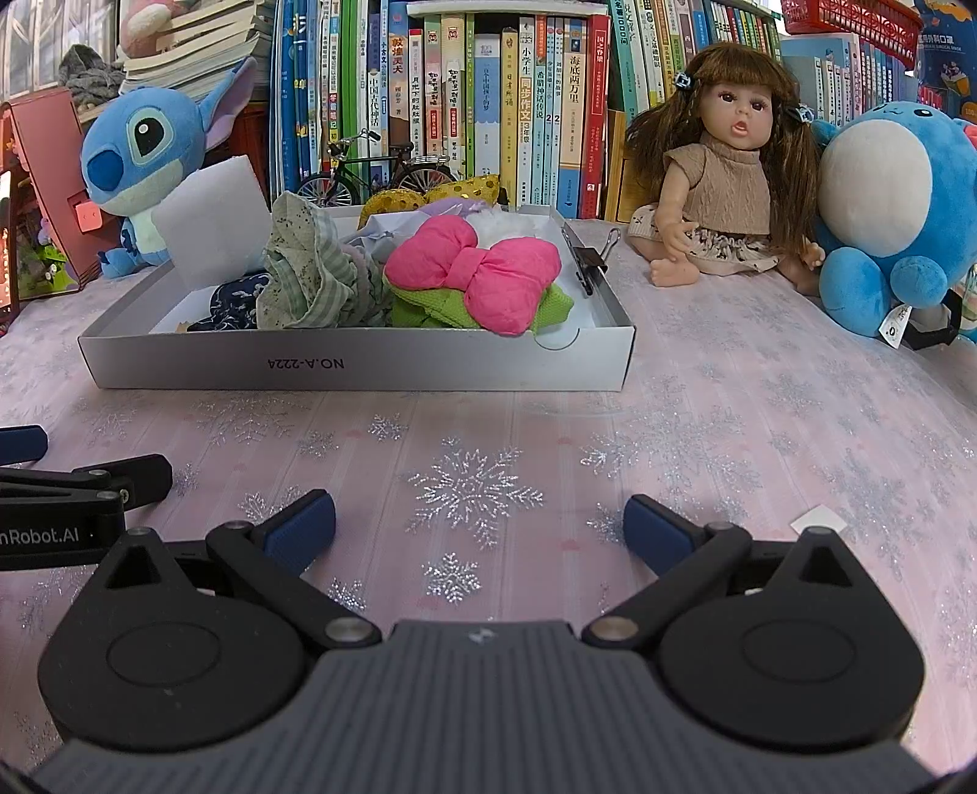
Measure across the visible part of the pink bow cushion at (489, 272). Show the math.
Physical span ≈ 5.8 cm
Opposite edges: (413, 237), (541, 296)
Span in pixels = √((541 - 413)² + (296 - 237)²) = 141 px
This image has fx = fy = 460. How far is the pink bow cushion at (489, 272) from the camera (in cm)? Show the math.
Distance = focal length · physical span / span in pixels = 460 · 5.8 / 141 = 18.9 cm
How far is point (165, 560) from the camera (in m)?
0.06
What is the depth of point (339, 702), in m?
0.04
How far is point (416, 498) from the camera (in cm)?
15.8
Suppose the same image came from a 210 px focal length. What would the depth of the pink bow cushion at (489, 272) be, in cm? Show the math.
Distance = focal length · physical span / span in pixels = 210 · 5.8 / 141 = 8.6 cm
